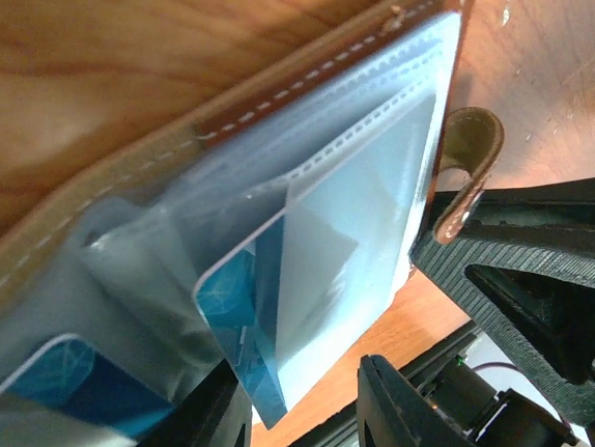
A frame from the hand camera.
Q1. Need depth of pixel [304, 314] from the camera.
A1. 0.091 m

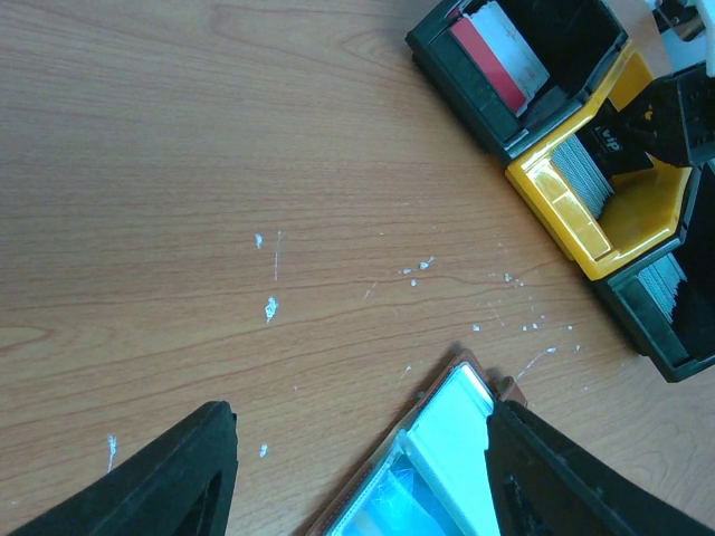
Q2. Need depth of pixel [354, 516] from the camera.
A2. 0.216 m

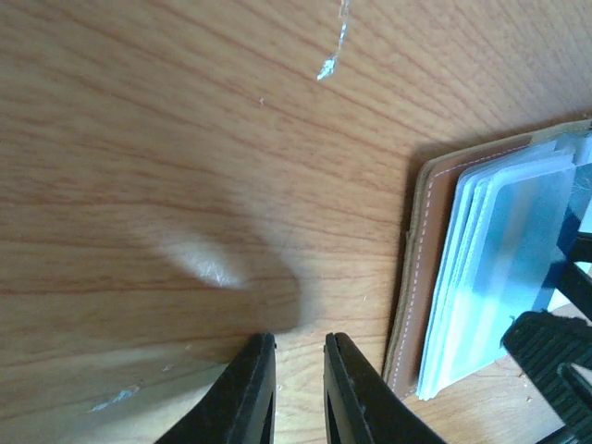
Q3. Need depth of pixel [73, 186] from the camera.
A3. 0.058 m

